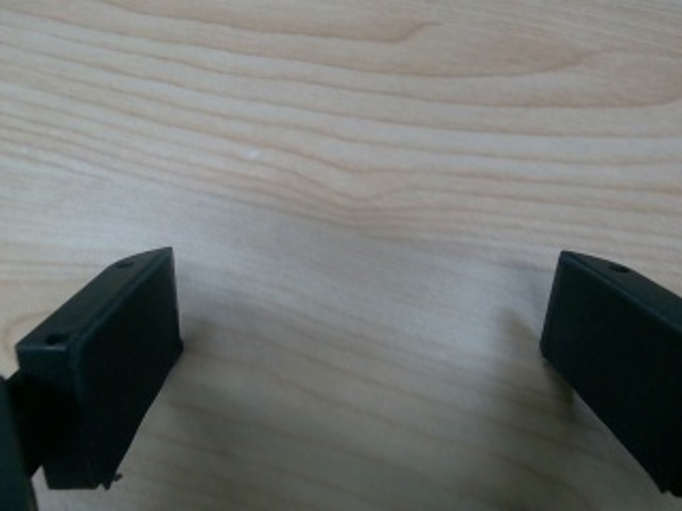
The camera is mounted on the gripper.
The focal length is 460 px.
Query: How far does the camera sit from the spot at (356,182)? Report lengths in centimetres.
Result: I'd say 12.7 centimetres.
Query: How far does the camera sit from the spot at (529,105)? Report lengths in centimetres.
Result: I'd say 14.3 centimetres.
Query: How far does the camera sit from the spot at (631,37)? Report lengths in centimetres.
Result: I'd say 15.8 centimetres.
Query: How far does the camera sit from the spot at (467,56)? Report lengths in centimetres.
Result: I'd say 15.0 centimetres.
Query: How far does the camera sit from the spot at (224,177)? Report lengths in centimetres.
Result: I'd say 12.5 centimetres.
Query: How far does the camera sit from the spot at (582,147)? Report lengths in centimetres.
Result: I'd say 13.8 centimetres.
